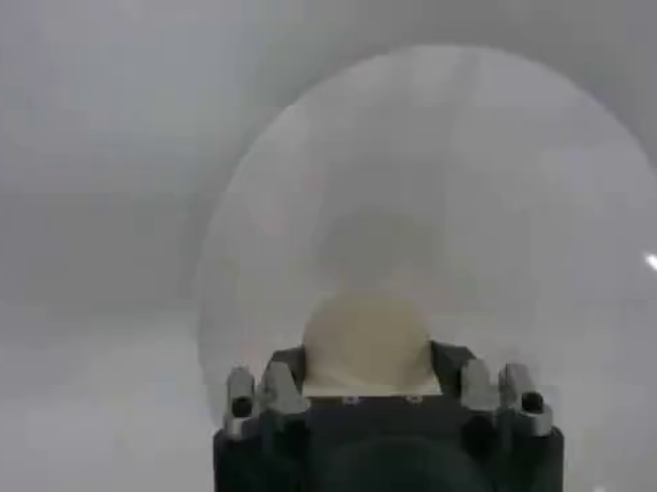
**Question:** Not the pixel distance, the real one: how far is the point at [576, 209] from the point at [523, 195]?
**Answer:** Straight line: 3.9 cm.

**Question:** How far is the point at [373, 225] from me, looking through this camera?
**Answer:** Estimated at 26.3 cm.

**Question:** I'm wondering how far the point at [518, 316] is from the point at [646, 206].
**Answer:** 11.4 cm

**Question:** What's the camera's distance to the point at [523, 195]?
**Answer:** About 27.4 cm from the camera.

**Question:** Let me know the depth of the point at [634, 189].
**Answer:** Roughly 27.6 cm from the viewpoint.

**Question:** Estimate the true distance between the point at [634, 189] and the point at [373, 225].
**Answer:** Around 17.7 cm.

